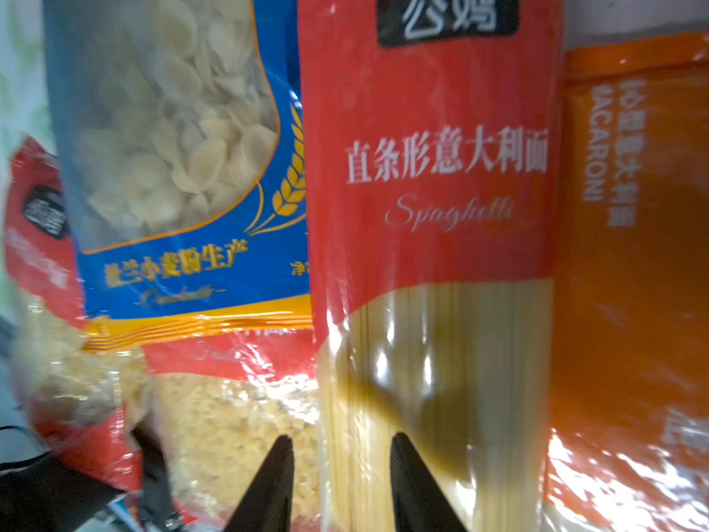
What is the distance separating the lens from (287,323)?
0.420 ft

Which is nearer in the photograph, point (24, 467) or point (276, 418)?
point (276, 418)

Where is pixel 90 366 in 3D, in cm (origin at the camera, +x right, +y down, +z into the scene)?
(-18.5, 6.6, 19.6)

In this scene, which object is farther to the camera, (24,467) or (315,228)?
(24,467)

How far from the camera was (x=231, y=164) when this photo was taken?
12.8cm

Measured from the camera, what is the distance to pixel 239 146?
0.127 m

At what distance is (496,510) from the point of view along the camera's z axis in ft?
0.292

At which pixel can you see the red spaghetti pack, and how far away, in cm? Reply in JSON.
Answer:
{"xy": [434, 161], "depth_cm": 7.9}

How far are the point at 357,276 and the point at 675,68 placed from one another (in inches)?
4.21

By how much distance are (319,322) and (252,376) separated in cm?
6.8

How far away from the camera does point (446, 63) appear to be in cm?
7.7

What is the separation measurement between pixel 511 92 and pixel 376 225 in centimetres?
4.5

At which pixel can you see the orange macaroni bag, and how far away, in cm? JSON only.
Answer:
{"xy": [664, 231], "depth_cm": 9.3}

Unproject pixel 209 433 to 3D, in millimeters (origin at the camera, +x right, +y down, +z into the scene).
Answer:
(-80, 87, 158)

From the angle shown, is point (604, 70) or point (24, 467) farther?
point (24, 467)

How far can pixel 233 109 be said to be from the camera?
125mm

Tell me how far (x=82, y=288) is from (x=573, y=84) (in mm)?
228

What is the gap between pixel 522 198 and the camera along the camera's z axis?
0.082 meters

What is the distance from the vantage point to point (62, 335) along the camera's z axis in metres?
0.193
